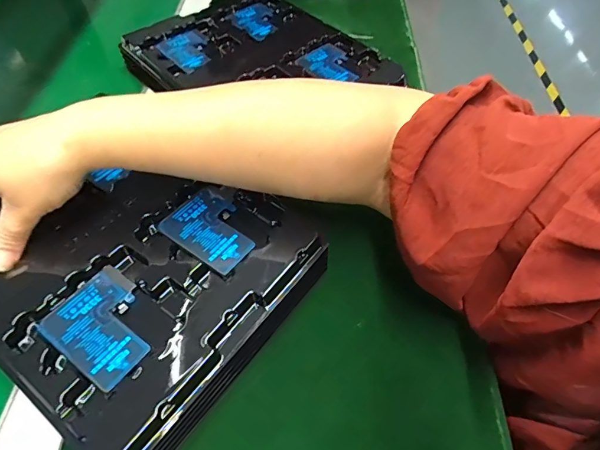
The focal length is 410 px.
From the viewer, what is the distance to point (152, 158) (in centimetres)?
28.3

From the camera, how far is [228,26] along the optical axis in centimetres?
53.0

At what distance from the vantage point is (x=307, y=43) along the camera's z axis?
1.600ft

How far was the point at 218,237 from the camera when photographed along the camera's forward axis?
1.062 ft

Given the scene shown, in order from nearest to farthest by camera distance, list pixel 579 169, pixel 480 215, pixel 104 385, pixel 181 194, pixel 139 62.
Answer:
pixel 579 169, pixel 480 215, pixel 104 385, pixel 181 194, pixel 139 62

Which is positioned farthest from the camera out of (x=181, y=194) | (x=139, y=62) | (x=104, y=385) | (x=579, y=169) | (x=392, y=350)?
(x=139, y=62)

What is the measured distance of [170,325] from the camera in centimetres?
28.7

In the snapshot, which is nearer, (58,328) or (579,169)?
(579,169)

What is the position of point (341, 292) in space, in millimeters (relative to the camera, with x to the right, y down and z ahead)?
(35, 56, 338)

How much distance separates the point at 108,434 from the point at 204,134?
0.617ft

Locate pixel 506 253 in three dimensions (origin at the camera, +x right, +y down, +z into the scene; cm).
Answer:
(12.0, 1.6, 23.1)

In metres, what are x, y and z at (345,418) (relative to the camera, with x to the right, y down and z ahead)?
(0.031, 0.132, 0.278)

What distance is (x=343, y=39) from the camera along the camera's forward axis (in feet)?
1.639

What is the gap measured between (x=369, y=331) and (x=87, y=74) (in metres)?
0.468

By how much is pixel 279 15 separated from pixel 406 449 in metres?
0.517

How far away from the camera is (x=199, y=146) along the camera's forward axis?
0.277 metres

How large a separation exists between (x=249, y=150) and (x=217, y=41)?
0.993 feet

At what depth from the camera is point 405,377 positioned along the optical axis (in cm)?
29.5

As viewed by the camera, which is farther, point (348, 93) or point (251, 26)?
point (251, 26)

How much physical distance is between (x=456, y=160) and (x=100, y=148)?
0.225m

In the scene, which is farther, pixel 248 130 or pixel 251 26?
pixel 251 26

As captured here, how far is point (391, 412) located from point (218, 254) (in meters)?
0.168

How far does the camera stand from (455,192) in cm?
23.5
